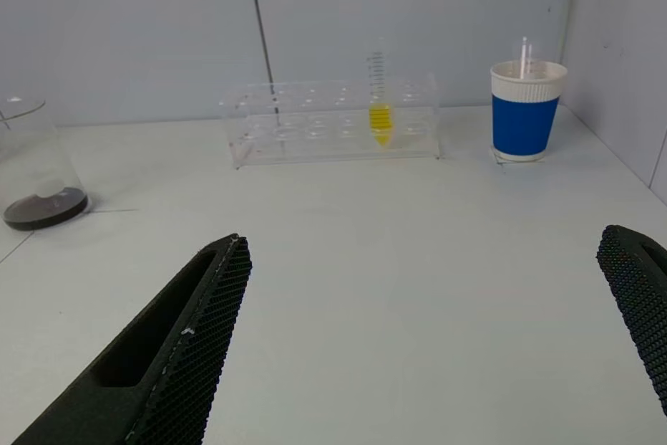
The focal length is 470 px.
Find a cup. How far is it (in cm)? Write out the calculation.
Location: (526, 92)
Edge pixels: (528, 62), (528, 160)
Size in the image = 160 - 62 = 98 px
Real size: about 10.5 cm
Depth = focal length * real size / size in the image = 470 * 10.5 / 98 = 50.4 cm
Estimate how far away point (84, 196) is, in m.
0.468
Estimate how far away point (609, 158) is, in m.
0.516
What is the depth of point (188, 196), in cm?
48.2
